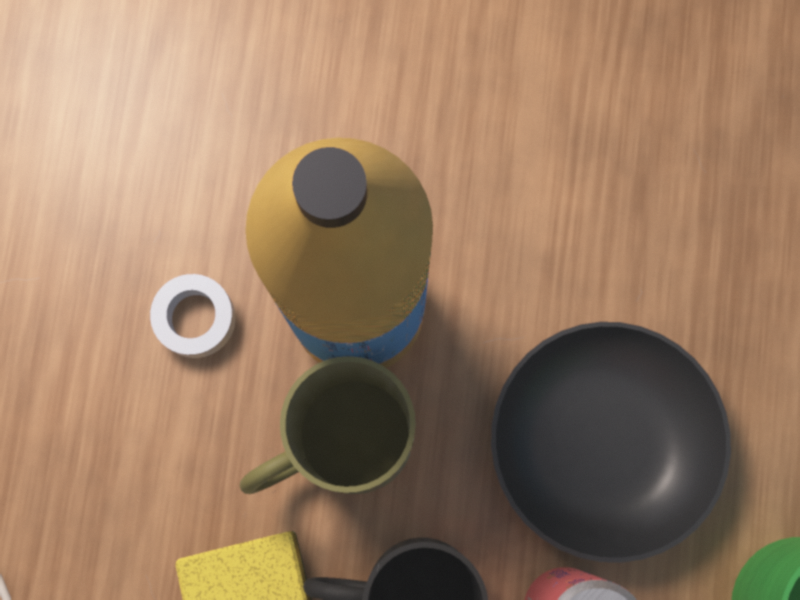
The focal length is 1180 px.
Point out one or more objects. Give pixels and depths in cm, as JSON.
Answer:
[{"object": "bowl", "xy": [611, 442], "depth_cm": 76.2}, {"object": "mug", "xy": [341, 429], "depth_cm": 76.3}]

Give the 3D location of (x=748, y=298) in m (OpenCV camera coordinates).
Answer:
(0.231, -0.001, 0.782)

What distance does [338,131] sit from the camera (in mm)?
802

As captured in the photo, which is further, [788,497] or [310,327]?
[788,497]

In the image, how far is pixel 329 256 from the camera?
0.508 metres

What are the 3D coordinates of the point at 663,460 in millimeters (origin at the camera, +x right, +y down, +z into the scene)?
(170, 103, 760)

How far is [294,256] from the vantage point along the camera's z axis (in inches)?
20.36

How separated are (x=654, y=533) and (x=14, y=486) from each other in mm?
410

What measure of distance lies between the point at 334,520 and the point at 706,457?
0.240 m

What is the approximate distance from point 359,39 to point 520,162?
0.140 metres

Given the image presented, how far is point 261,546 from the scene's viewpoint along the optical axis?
28.42 inches

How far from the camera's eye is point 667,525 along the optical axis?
73.7 cm

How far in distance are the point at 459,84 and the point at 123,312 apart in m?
0.274

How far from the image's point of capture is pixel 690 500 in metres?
0.740

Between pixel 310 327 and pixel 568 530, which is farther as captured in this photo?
pixel 568 530

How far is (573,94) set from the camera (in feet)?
2.645

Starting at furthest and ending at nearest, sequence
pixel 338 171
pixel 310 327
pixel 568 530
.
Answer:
pixel 568 530 > pixel 310 327 > pixel 338 171

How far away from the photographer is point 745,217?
2.596 ft
